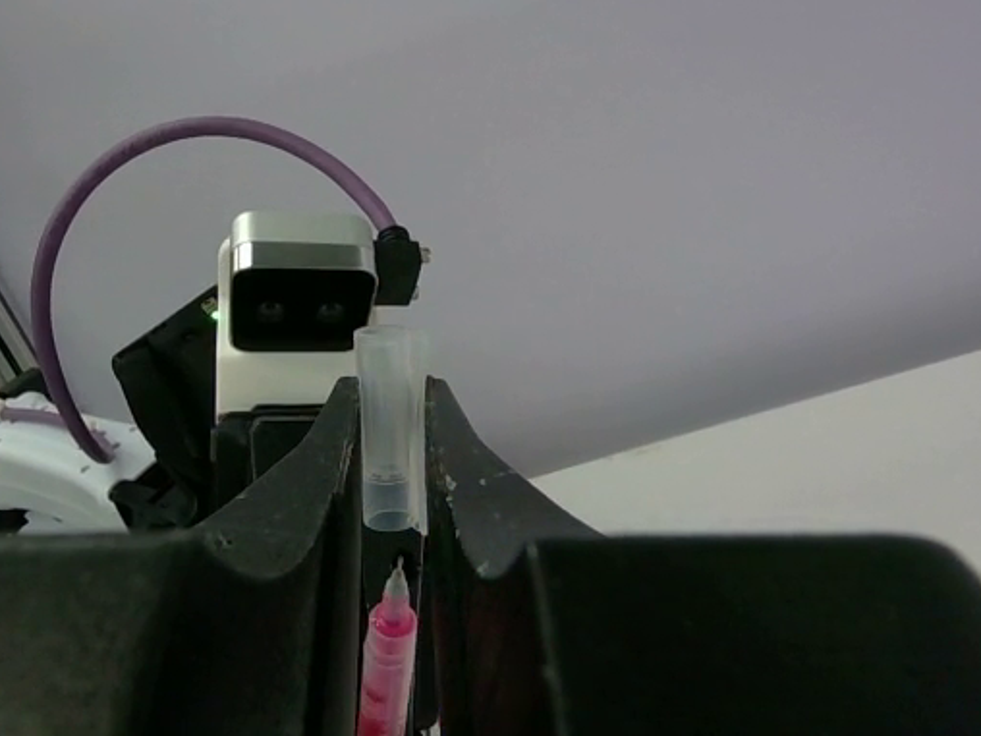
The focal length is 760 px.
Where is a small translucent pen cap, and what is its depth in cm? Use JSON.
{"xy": [389, 350], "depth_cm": 14.1}
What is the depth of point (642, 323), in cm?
70.1
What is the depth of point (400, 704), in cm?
14.8
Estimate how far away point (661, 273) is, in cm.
68.2
